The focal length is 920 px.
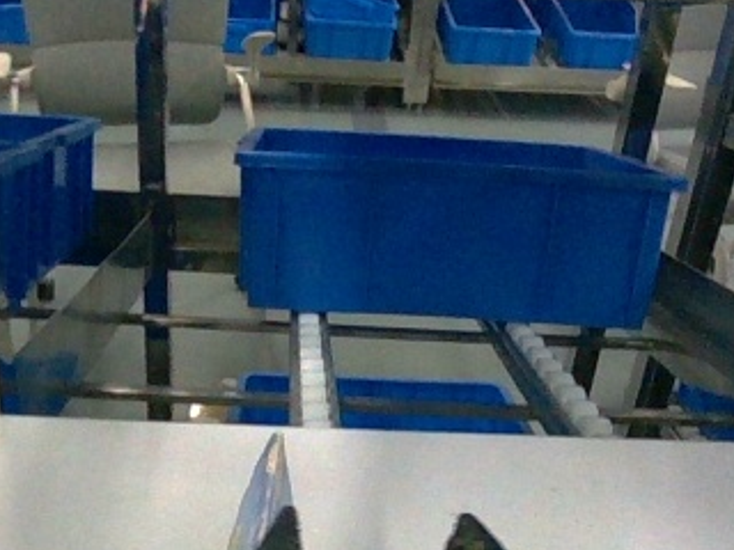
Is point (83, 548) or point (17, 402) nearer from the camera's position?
point (83, 548)

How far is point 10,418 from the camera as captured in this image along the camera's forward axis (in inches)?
22.03

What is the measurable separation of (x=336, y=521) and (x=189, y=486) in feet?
0.289

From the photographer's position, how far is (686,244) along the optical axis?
1.266 m

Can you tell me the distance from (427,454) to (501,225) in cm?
46.6

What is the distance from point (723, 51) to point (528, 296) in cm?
43.3

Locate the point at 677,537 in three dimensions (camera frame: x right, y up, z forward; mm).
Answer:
(174, -148, 523)

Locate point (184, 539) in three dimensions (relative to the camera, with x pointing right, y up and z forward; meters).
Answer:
(-0.098, -0.143, 0.484)

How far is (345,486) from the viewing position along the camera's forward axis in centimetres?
53.6

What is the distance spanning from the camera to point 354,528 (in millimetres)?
506

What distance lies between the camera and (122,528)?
487 millimetres

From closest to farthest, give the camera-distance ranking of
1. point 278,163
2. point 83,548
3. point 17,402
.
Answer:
point 83,548
point 17,402
point 278,163

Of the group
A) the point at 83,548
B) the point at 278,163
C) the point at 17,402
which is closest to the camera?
the point at 83,548

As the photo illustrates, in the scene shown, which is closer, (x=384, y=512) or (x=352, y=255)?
(x=384, y=512)

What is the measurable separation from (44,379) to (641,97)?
86.3cm

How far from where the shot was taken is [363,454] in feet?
1.856

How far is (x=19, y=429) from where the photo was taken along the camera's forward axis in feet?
1.812

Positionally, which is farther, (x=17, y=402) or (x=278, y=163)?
(x=278, y=163)

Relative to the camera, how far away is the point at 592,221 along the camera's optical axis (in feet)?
3.295

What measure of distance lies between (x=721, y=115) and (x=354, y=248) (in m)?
0.538

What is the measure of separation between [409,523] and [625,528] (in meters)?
0.122

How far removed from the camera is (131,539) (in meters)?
0.480

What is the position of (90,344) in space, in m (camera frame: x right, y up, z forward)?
(-0.273, -0.070, 0.892)
